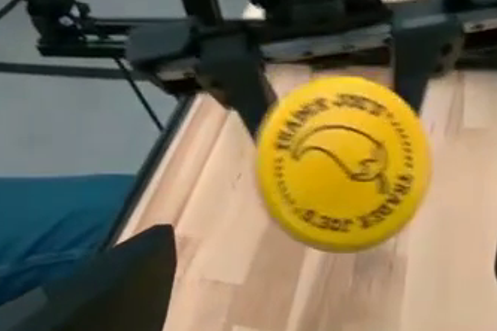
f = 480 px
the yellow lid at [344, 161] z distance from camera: 13 centimetres
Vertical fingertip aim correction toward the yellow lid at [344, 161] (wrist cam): up
